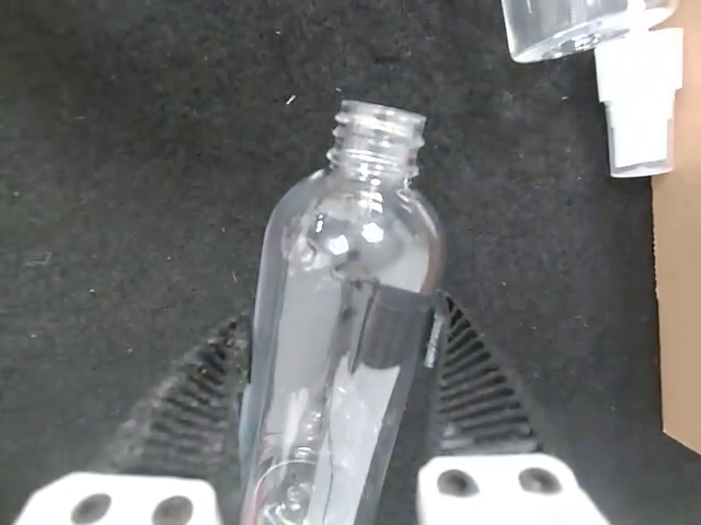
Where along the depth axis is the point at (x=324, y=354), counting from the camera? It's roughly 139 mm from the lens.
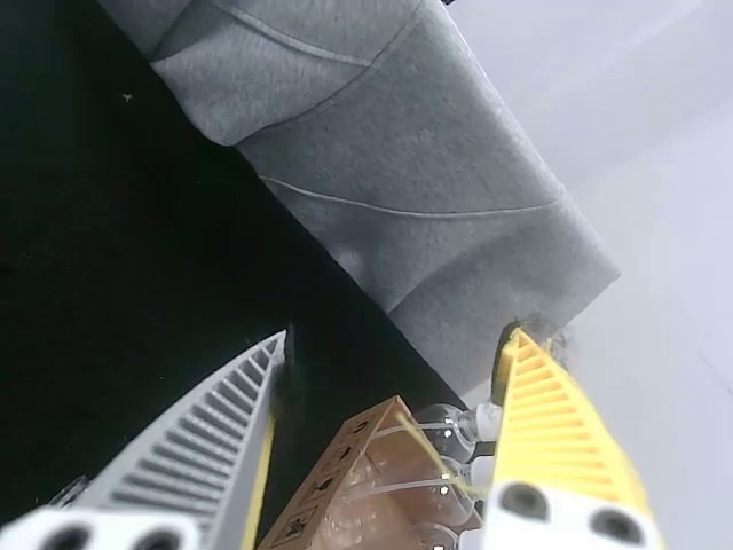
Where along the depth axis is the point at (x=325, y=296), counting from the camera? It's roughly 452 mm from the lens.
